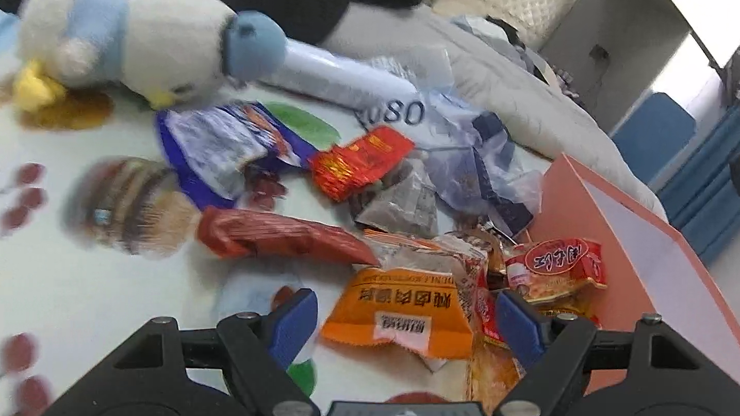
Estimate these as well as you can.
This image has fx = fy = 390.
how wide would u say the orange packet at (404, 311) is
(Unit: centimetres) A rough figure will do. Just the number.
5
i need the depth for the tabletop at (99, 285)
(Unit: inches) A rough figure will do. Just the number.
7
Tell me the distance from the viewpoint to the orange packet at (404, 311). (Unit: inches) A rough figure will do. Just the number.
9
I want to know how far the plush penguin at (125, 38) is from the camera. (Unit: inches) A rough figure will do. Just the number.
9
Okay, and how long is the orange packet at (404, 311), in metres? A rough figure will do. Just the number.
0.09
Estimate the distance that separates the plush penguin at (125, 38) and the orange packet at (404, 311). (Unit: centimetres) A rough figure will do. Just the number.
30
